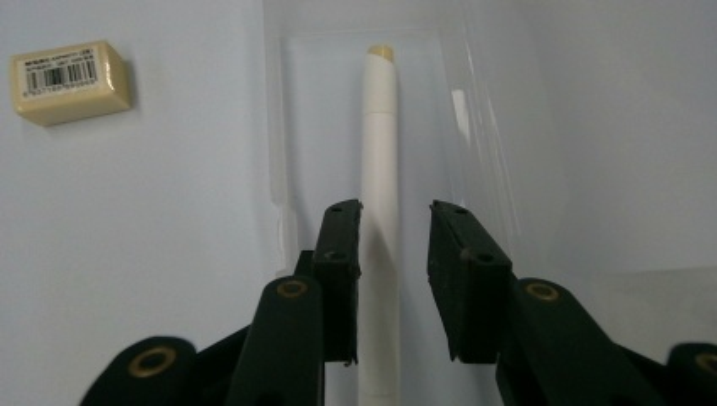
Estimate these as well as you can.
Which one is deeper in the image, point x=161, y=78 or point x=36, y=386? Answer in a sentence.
Point x=161, y=78 is the more distant one.
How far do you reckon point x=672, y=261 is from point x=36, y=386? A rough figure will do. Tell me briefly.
Estimated: 0.23 m.
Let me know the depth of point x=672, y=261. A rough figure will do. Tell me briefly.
Somewhere near 0.14 m.
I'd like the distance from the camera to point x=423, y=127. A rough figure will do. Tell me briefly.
Looks like 0.14 m.
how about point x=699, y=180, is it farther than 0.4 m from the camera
No.
